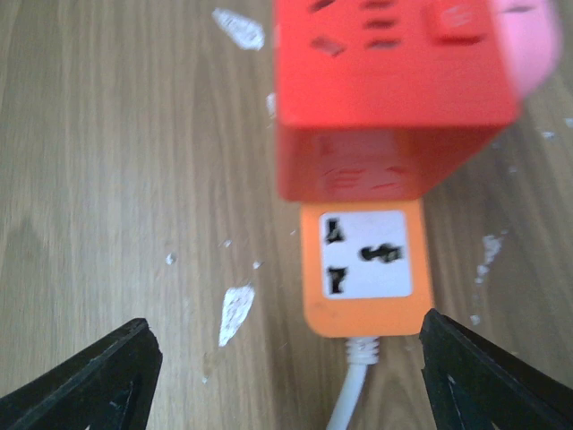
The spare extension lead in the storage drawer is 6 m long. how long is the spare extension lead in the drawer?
6 m

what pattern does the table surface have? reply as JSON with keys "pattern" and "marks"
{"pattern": "wood grain", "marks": "scattered whitish chips or spots"}

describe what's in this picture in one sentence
A red cube-shaped plug or adapter sits at the end of an orange power strip with a pale cable, on a worn wood-grain surface, with a pink object partly visible behind it and two dark gripper fingers at the bottom.

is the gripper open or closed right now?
The gripper is open.

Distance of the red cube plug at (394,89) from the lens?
3.3 inches

